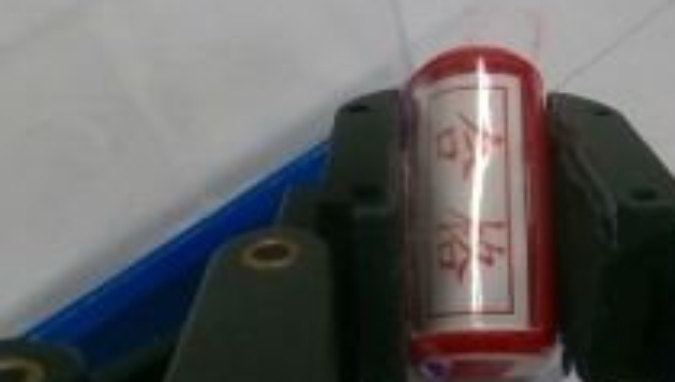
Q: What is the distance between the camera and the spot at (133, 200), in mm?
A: Around 208 millimeters
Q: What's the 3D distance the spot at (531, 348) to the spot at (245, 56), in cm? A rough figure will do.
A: Around 16 centimeters
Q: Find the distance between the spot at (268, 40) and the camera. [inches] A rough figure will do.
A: Around 9 inches
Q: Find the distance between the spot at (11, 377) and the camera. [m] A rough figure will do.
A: Around 0.07 meters
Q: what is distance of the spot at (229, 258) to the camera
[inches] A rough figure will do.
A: Around 3 inches
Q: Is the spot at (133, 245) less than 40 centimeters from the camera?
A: Yes
